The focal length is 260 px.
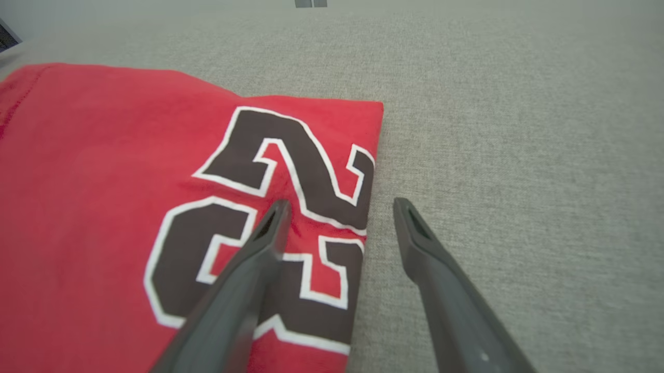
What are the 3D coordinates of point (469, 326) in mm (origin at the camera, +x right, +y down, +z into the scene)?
(32, 33, 58)

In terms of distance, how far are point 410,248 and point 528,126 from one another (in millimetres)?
126

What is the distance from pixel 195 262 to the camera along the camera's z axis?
0.083 metres

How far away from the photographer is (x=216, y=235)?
0.089m

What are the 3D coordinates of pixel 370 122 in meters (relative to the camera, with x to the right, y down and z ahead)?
(0.021, -0.034, 0.138)

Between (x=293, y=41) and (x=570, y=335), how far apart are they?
0.270 metres

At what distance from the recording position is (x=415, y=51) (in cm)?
20.9

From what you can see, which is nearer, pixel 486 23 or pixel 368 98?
pixel 368 98

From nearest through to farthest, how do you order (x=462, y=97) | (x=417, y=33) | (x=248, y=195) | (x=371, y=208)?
(x=248, y=195)
(x=371, y=208)
(x=462, y=97)
(x=417, y=33)

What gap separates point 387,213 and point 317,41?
0.185 metres

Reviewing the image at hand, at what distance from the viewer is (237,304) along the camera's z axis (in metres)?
0.065

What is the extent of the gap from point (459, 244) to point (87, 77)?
0.699 ft

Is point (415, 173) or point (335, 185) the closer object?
point (335, 185)

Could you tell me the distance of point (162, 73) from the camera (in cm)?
13.9

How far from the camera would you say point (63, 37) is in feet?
1.100

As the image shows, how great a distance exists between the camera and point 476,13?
10.19 inches

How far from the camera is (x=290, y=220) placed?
3.94 inches
